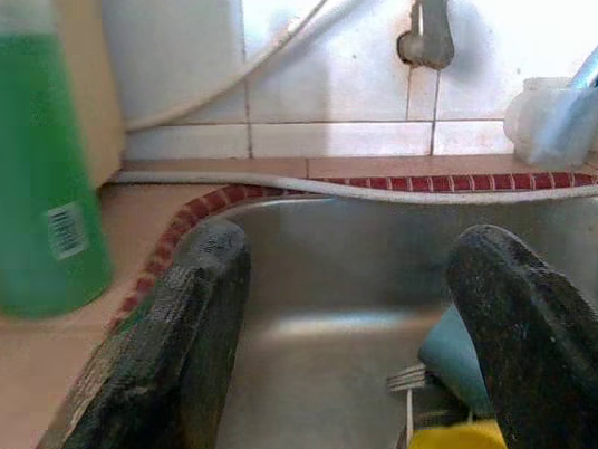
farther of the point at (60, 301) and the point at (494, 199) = point at (494, 199)
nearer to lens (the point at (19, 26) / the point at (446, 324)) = point at (19, 26)
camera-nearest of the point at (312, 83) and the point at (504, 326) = point at (504, 326)
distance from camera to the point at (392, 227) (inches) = 15.9
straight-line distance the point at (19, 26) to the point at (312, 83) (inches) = 11.1
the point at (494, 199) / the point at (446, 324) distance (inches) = 4.6
